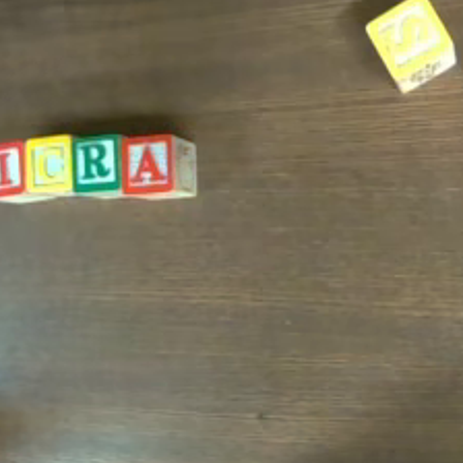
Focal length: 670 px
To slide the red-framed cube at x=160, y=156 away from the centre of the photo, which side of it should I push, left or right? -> Right
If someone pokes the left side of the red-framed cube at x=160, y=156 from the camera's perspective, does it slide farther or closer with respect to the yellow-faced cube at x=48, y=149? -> Farther
